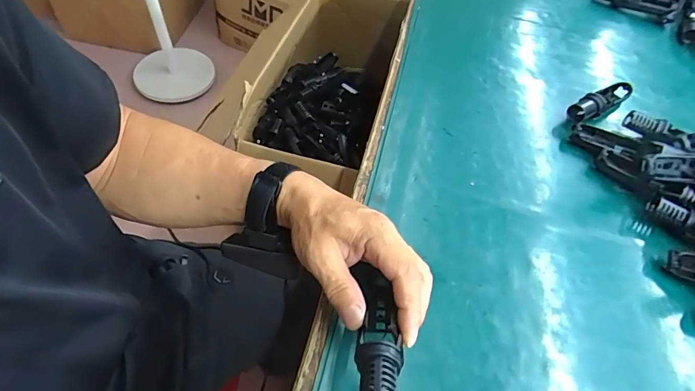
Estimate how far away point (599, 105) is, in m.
0.520
